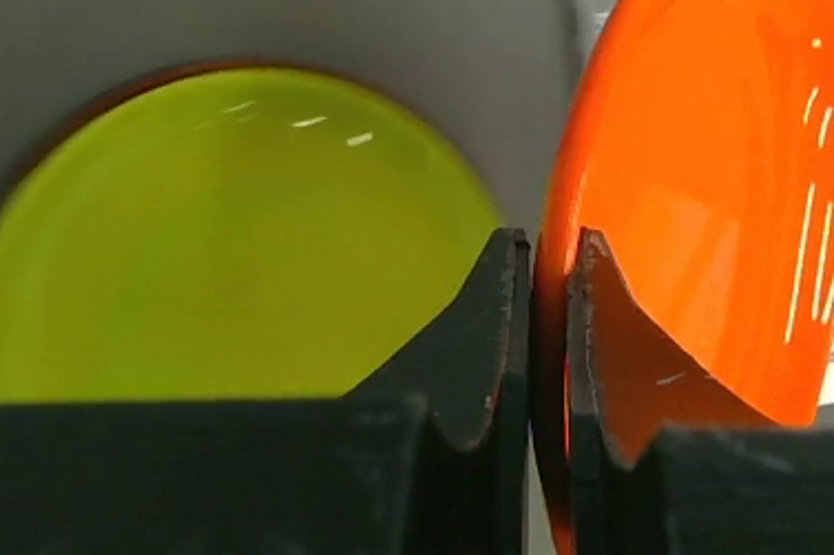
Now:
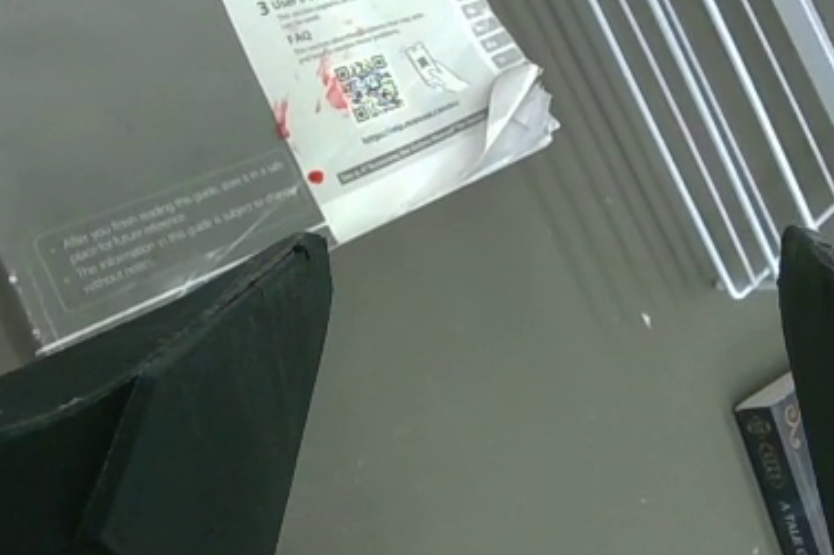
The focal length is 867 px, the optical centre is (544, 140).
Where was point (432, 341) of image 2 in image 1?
hidden
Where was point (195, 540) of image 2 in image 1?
on the gripper
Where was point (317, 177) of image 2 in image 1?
hidden
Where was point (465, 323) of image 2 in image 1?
out of view
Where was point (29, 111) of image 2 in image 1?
hidden
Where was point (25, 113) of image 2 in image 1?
hidden
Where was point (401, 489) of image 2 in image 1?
out of view
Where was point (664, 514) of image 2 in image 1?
out of view
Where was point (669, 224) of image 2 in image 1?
out of view
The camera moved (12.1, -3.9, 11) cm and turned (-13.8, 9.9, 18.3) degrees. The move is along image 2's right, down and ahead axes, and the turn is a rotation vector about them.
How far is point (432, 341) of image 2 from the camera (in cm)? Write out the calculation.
Same point in image 1: hidden, so can't triangulate
Depth by eye: about 29.2 cm
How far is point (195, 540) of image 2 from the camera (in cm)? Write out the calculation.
Same point in image 1: it moves with the camera, so can't triangulate
Depth by eye: about 9.5 cm
